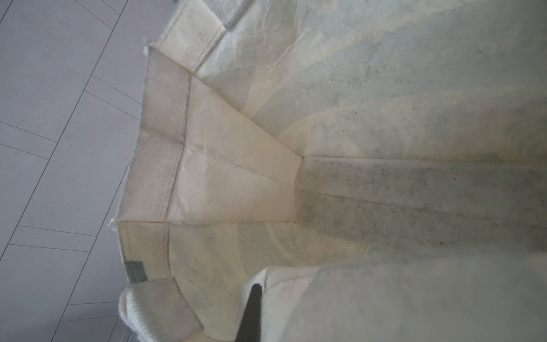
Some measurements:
- Looking at this photo, is point column 290, row 89 or point column 414, row 36 farther from where the picture was taken?
- Checking point column 290, row 89 against point column 414, row 36, the farther from the camera turns out to be point column 290, row 89.
- Looking at this photo, is point column 268, row 32 or point column 184, row 163 farther from where the picture was taken?
- Checking point column 268, row 32 against point column 184, row 163, the farther from the camera turns out to be point column 184, row 163.
- Looking at this photo, is point column 138, row 193 or point column 343, row 227 farther from where the picture was taken?
- Checking point column 138, row 193 against point column 343, row 227, the farther from the camera turns out to be point column 343, row 227.
- Give an estimate of the distance between point column 188, row 105 and point column 268, row 32. Roughly is fine.
- The distance of point column 188, row 105 from point column 268, row 32 is about 87 mm.
- How much is the distance from point column 184, row 163 to point column 343, row 227? Roughly is fine.
- Point column 184, row 163 and point column 343, row 227 sit about 205 mm from each other.
- How far away does point column 188, row 105 sit from the point where this was shot? Roughly is fine.
- The distance from the camera to point column 188, row 105 is 170 mm.
- Calculate the distance from point column 290, row 89 to point column 138, row 193. Roughly is fine.
- Straight-line distance, point column 290, row 89 to point column 138, row 193: 157 mm.
